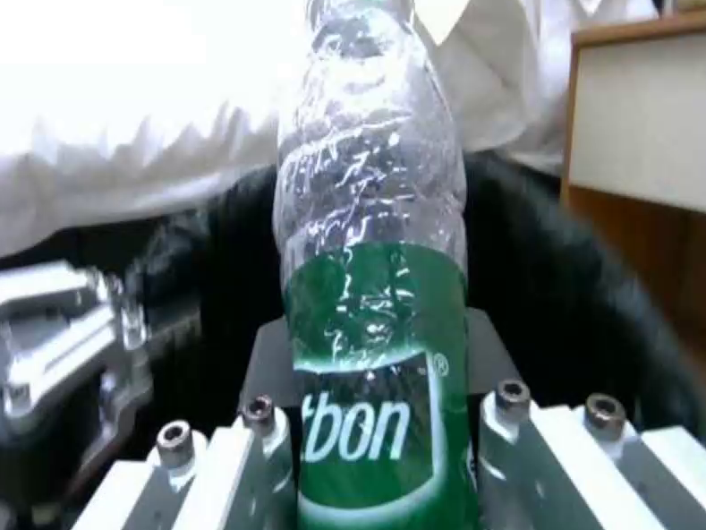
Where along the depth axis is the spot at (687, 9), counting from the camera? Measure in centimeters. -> 55 cm
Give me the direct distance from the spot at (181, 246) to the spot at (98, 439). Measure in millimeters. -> 71 mm
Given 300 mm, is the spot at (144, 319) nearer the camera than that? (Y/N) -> Y
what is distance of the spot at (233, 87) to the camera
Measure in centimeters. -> 50 cm
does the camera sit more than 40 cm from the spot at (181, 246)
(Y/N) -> N
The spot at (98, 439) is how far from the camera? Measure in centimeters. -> 17 cm
